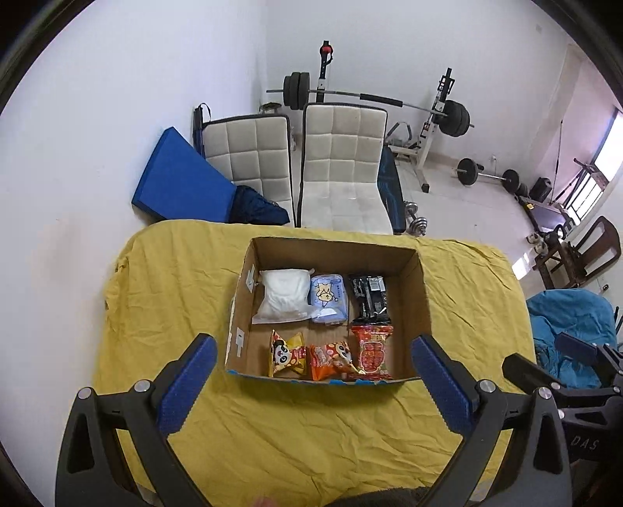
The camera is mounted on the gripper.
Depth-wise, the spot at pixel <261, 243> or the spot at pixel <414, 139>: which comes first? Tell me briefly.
The spot at pixel <261, 243> is closer.
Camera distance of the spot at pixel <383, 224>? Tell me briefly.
The camera is 1056 millimeters from the spot at pixel <383, 224>.
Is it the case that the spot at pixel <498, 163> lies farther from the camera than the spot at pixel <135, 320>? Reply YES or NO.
YES
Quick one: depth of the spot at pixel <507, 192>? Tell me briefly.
Maybe 2087 millimeters.
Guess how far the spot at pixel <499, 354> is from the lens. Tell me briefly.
Maybe 438 millimeters.
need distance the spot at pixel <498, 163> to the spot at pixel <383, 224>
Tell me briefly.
2242 millimeters
